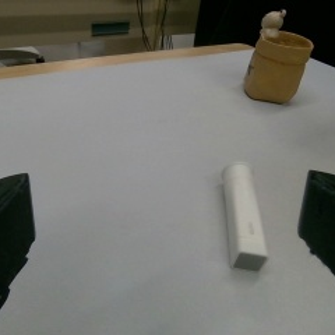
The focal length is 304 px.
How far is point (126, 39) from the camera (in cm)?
157.5
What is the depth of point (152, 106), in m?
0.38
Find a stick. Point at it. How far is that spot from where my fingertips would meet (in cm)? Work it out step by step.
Where the fingertips would meet: pixel (160, 188), depth ≈ 11.4 cm
Stick: pixel (245, 215), depth ≈ 21.2 cm
Ahead = object depth - fingertip depth = 21.2 - 11.4 = 9.8 cm
Right of the fingertips ≈ 6.8 cm
Down from the fingertips ≈ 2.6 cm
Distance = sqrt(ahead^2 + right^2 + down^2) = sqrt(9.8^2 + 6.8^2 + 2.6^2) = 12.2 cm
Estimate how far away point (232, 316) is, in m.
0.18
